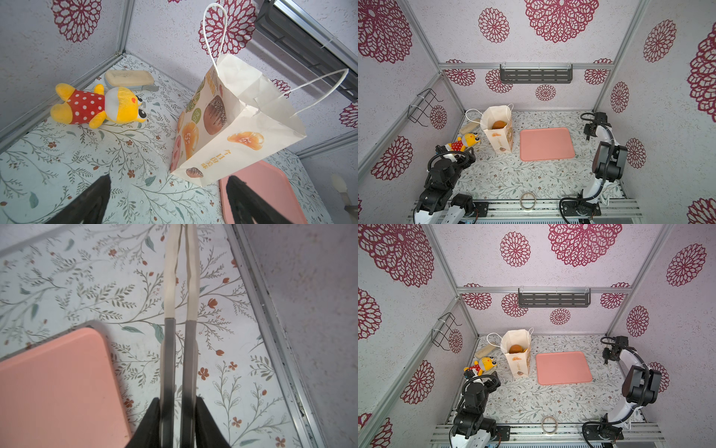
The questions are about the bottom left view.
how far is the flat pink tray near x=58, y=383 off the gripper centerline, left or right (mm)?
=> 202 mm left
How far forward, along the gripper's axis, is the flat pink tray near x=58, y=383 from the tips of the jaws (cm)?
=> around 9.4 cm
